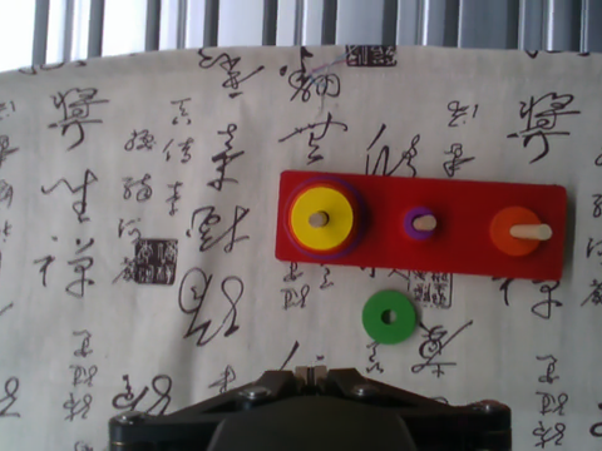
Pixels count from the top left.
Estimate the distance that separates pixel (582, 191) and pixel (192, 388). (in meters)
0.284 m

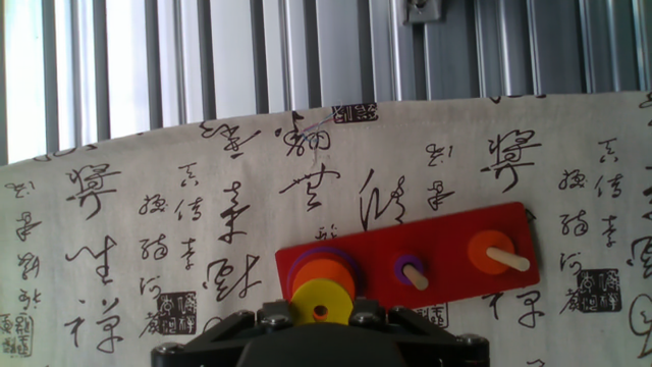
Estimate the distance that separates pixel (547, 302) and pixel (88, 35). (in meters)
0.394 m

